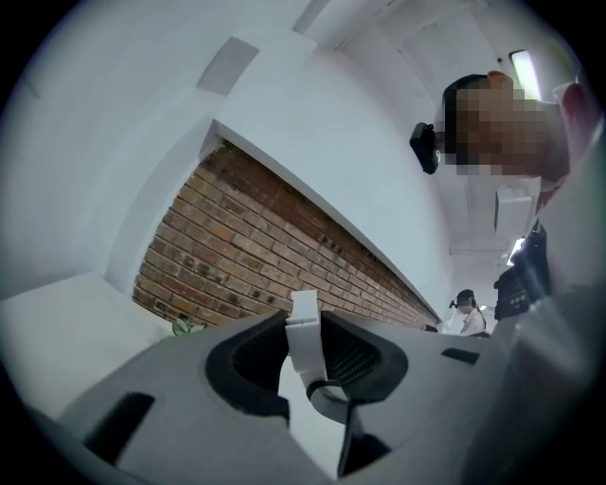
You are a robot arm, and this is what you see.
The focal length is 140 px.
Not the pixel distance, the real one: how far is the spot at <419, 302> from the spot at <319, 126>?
It comes to 99.3 in.
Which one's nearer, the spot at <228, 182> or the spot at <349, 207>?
Should be the spot at <228, 182>.
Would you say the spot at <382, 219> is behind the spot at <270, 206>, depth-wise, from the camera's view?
Yes.
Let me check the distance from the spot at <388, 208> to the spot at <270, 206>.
Looks like 30.8 in.
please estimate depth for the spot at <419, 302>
66.5 in or so.
